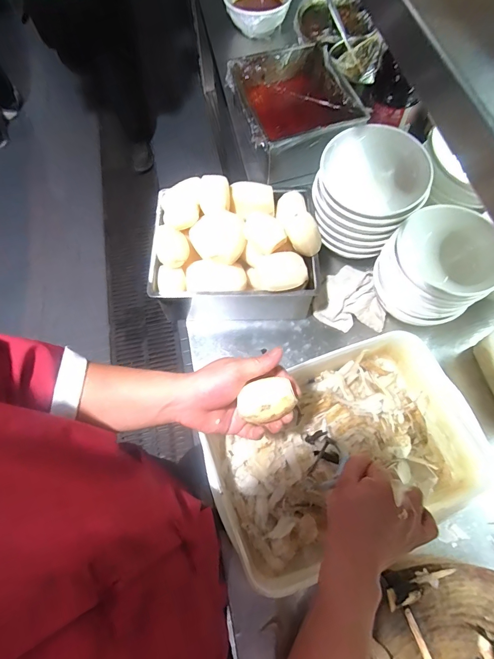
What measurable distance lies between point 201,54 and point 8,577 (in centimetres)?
227.3

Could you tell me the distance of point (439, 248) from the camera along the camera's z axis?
0.639 m

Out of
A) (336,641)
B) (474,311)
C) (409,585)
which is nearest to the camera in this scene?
(336,641)

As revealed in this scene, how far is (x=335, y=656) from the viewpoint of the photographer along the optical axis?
0.319 m

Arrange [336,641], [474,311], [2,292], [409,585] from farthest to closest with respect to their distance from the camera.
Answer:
[2,292]
[474,311]
[409,585]
[336,641]

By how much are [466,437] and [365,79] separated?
0.833 meters

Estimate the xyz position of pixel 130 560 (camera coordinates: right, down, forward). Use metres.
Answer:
(-0.093, 0.184, 0.288)

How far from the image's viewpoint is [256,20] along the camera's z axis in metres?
1.018

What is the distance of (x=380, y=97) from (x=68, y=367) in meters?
0.865

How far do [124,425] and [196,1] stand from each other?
2.089 m

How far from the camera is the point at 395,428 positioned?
0.573m

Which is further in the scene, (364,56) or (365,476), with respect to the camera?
(364,56)

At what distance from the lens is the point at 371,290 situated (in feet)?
2.346

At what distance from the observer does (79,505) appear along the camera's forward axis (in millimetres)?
282

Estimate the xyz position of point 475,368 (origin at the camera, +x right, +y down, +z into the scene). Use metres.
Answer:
(0.440, 0.076, 0.696)

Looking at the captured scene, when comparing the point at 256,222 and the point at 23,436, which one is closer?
the point at 23,436

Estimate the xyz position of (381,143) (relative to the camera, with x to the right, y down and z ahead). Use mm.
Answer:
(254, -352, 684)

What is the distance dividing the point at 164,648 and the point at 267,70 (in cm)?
108.6

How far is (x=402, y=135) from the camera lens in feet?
2.204

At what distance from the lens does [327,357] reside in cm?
57.4

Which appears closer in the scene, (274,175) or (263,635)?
(263,635)

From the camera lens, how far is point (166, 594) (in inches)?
11.96

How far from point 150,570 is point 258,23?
4.255ft
